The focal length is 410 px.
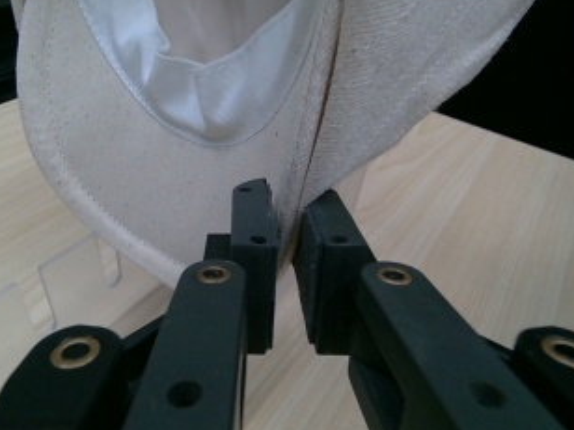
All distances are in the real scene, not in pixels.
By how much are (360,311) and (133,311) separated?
184 mm

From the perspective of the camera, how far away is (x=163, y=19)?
0.535ft

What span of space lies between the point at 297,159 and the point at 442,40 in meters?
0.04

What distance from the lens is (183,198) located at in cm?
16.2

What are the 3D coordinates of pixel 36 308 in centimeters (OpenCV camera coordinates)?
(-12.1, 4.5, 18.5)

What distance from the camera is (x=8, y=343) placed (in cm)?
16.7

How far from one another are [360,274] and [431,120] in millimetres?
409

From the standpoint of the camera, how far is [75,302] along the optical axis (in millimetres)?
192

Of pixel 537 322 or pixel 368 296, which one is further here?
pixel 537 322

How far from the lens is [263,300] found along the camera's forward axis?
0.09 metres

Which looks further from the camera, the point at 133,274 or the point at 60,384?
the point at 133,274

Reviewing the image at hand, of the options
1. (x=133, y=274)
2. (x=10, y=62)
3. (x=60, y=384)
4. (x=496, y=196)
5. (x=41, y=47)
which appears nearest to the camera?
(x=60, y=384)

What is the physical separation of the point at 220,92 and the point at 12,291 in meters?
0.12

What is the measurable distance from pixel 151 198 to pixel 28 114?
5.2cm

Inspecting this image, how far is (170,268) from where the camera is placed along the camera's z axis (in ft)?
0.48

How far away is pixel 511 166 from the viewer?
1.283 feet

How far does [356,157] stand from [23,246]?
0.24m

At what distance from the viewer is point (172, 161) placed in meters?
0.17

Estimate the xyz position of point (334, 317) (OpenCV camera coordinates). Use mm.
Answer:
(10, 22, 86)

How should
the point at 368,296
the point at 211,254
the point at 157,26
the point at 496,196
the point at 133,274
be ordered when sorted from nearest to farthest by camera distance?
the point at 368,296
the point at 211,254
the point at 157,26
the point at 133,274
the point at 496,196

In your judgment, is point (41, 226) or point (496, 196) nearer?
point (41, 226)

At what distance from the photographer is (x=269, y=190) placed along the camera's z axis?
0.12m

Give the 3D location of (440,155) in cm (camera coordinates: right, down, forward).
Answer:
(14.4, -5.6, 39.2)
